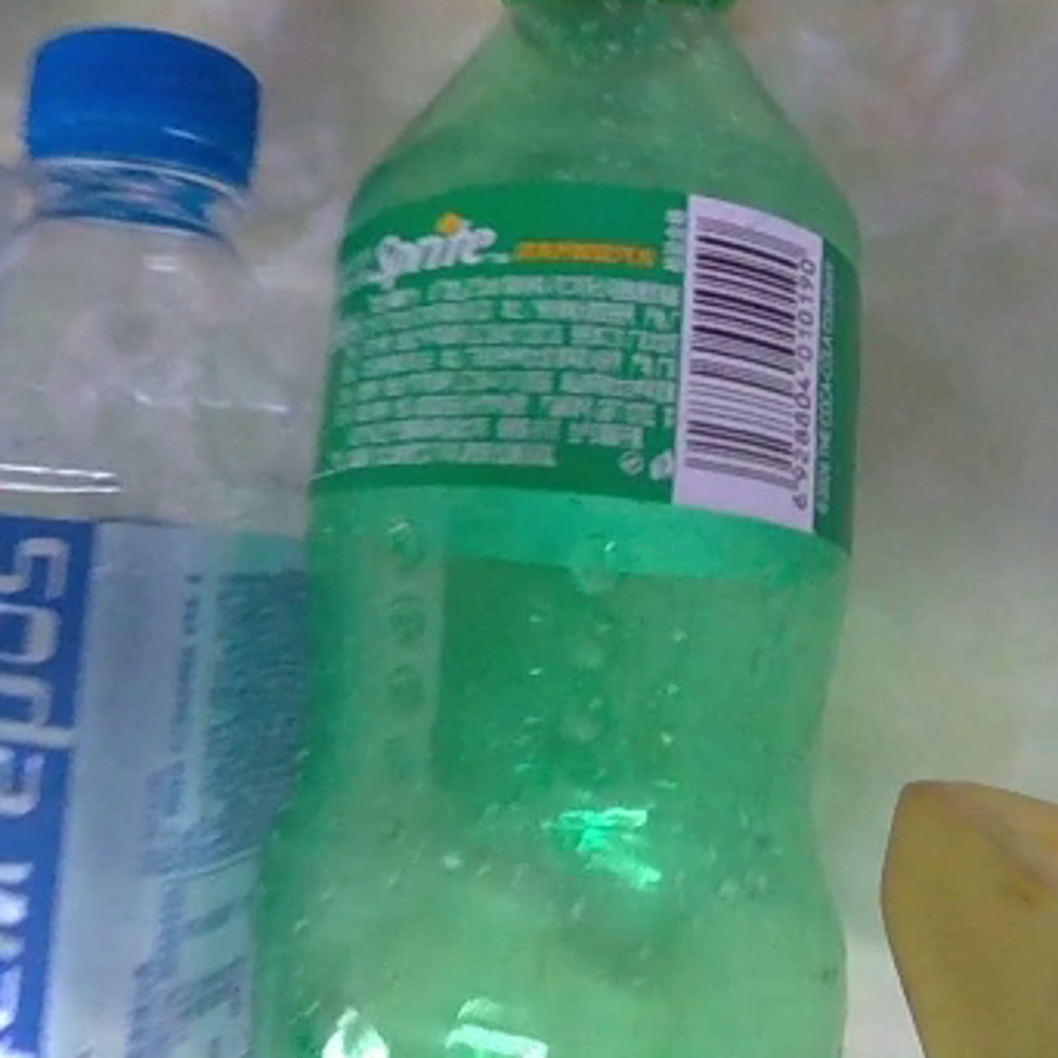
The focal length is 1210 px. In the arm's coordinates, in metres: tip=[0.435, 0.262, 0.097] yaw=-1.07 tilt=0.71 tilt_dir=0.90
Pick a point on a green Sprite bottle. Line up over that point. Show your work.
Green Sprite bottle: pixel (586, 570)
Going straight down, the gripper lands at: (473, 814)
Gap right in the picture ~ 0.012 m
Gap up in the picture ~ 0.022 m
Picture right, in the arm's axes = (cos(yaw), sin(yaw)) = (cos(-1.07), sin(-1.07)) = (0.480, -0.877)
Picture up, in the arm's axes = (-sin(yaw), cos(yaw)) = (0.877, 0.480)
Move = gap right * picture right + gap up * picture up = 0.012 * (0.480, -0.877) + 0.022 * (0.877, 0.480) = (0.025, 0.000) m
Goal = tip + move = (0.435, 0.262) + (0.025, 0.000) = (0.460, 0.262) m
Length of the move = sqrt(0.025**2 + 0.000**2) = 0.025 m
Lined up before moving (within 0.02 m)? 0.025 >= 0.02, so no
